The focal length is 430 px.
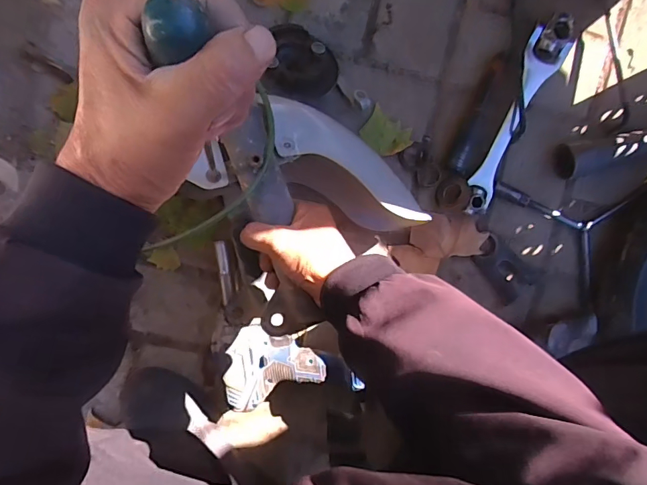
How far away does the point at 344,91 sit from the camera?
1.741ft

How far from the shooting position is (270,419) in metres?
0.586

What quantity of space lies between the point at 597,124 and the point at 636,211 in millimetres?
119

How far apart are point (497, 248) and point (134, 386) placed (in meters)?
0.493

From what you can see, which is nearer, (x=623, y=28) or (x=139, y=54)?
(x=139, y=54)

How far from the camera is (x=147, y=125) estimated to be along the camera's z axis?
18.1 cm

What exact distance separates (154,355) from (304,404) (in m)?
0.206

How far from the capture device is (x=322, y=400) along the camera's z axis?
0.563m

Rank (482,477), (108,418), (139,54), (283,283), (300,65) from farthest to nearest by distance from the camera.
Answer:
(108,418) > (300,65) > (283,283) > (482,477) > (139,54)

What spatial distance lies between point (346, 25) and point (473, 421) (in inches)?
18.17

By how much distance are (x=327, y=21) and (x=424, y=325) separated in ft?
1.330

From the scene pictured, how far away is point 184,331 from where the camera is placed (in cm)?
57.7

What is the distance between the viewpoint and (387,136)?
0.534m

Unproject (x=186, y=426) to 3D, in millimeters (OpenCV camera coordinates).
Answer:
(-167, 225, 536)

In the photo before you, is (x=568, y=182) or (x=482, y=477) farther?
(x=568, y=182)

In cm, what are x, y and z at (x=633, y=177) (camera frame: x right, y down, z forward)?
(40.5, -8.5, 54.5)

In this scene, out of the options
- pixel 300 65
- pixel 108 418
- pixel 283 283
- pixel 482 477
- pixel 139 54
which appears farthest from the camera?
pixel 108 418

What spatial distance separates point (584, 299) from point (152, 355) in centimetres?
56.9

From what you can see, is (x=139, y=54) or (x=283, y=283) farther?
(x=283, y=283)

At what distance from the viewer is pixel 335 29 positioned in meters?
0.525

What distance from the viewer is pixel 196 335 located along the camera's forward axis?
0.577 metres

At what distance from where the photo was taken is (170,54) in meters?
0.173

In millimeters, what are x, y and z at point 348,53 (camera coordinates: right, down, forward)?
(31, -227, 529)
